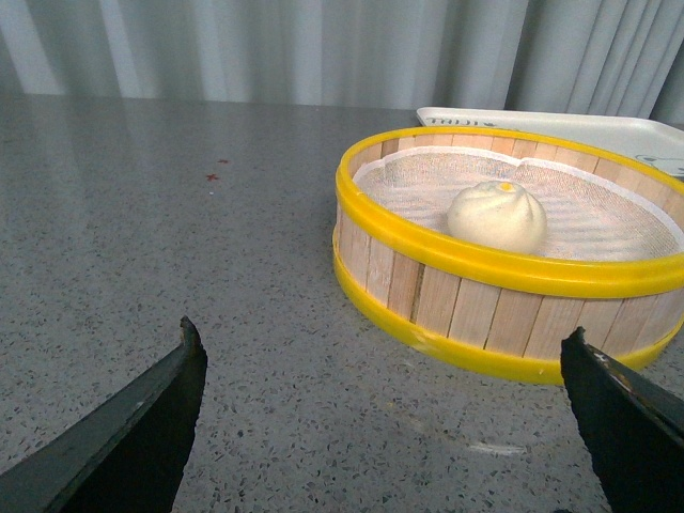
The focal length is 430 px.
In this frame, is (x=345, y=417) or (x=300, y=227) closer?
(x=345, y=417)

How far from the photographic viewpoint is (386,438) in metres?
0.18

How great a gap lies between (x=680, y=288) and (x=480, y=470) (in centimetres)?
12.5

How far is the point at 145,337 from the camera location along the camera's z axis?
22.3 centimetres

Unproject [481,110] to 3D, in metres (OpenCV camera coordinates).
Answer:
(0.225, -0.245, 0.684)

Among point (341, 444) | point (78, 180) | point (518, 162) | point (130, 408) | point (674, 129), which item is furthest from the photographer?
point (674, 129)

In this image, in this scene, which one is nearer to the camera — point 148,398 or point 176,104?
point 148,398

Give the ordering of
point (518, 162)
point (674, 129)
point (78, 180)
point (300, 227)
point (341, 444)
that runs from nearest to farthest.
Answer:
point (341, 444) < point (300, 227) < point (518, 162) < point (78, 180) < point (674, 129)

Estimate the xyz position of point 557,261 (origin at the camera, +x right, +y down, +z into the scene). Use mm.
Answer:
(91, -1, 179)

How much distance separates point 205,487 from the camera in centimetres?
15.7

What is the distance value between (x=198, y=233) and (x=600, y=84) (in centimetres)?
70.8

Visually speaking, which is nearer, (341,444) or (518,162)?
(341,444)

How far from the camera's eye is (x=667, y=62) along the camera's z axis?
0.67 metres

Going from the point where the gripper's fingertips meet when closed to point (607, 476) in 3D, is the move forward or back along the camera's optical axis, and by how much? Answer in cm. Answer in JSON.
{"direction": "back", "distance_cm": 1.7}

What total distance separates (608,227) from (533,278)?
0.544 ft

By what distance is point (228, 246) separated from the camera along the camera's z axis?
30.7cm

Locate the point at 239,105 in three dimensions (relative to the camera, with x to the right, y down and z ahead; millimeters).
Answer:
(-168, -260, 702)

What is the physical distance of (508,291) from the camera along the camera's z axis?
185 millimetres

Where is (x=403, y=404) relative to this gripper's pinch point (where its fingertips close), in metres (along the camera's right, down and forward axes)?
(0.019, 0.043, 0.092)

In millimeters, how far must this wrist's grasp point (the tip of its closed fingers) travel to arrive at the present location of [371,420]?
96

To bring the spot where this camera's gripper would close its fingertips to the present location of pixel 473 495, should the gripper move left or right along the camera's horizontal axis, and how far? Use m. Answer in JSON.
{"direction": "right", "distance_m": 0.041}

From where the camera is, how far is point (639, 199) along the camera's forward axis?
0.30 meters

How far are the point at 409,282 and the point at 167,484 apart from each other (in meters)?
0.15

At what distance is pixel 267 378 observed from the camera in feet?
0.67

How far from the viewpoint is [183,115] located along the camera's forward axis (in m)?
0.63

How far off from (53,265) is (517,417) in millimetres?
289
